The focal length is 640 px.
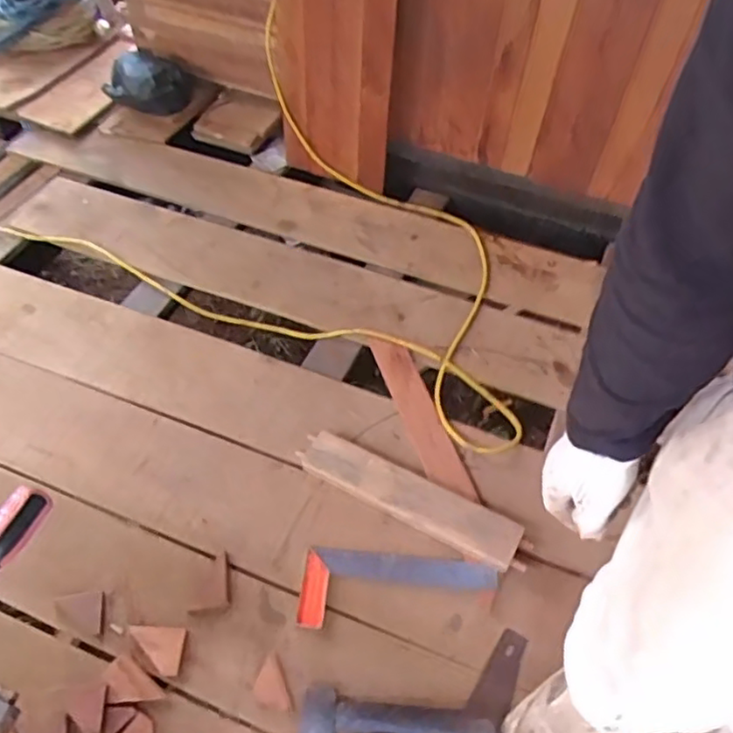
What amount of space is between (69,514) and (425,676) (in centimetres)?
62.0

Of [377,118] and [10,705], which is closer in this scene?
[10,705]

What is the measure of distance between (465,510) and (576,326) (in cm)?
54.0

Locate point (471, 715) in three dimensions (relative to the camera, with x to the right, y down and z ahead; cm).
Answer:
(14.6, 48.7, 89.1)

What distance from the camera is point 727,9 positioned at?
258 mm

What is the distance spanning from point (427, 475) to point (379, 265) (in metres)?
0.553

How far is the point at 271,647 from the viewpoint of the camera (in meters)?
0.937

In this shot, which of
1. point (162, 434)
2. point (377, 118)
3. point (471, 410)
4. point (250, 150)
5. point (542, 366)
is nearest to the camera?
point (162, 434)

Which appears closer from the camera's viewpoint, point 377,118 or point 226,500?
point 226,500

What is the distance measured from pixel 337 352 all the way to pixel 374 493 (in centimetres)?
34.1

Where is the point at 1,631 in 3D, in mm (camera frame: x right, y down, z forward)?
(-531, 386, 927)

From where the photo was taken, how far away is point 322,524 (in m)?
1.063

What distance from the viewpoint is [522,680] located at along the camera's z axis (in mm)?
930

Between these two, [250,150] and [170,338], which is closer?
[170,338]

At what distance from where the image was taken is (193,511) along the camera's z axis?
1058 mm

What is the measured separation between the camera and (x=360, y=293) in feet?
4.510

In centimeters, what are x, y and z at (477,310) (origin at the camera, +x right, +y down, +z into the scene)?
(23.9, -12.2, 137.8)

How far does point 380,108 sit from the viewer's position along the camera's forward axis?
1.438 meters

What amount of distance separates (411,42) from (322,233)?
441mm

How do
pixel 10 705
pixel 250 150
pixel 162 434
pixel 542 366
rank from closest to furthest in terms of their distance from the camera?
pixel 10 705, pixel 162 434, pixel 542 366, pixel 250 150

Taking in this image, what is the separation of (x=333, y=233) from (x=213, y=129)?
504mm

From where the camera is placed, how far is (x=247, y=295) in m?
1.366

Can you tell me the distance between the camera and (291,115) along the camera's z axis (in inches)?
57.60
